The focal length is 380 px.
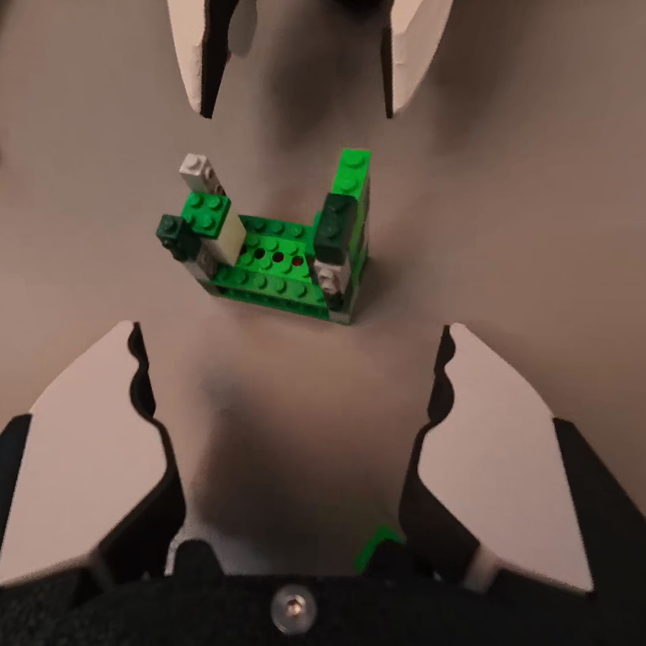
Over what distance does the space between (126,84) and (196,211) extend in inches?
5.81

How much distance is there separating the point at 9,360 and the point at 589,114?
0.280 meters

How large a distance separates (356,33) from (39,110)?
188mm

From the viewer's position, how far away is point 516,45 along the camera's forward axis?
0.196m

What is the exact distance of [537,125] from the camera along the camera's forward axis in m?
0.180

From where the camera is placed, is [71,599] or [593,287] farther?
[593,287]

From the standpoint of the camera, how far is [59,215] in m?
0.191

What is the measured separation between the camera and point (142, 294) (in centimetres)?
17.0

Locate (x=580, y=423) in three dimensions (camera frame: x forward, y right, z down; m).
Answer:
(0.136, 0.086, 0.035)

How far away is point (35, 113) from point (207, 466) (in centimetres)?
23.4

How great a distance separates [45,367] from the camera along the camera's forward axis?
161mm

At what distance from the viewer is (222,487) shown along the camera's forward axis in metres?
0.137

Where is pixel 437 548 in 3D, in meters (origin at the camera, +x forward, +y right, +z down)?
(0.068, 0.020, 0.041)

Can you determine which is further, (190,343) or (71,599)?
(190,343)

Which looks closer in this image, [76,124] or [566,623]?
[566,623]

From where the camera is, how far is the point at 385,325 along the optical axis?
154 mm

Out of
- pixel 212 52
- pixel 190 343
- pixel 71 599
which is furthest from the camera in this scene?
pixel 190 343

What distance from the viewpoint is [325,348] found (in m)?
0.153

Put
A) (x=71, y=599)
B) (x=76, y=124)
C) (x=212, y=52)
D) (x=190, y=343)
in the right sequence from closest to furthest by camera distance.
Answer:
(x=71, y=599) → (x=212, y=52) → (x=190, y=343) → (x=76, y=124)

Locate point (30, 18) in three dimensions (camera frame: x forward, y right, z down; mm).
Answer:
(251, -199, -204)

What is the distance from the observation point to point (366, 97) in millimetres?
196

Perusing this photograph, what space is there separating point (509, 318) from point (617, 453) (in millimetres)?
55

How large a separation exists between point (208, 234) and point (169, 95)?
134 millimetres
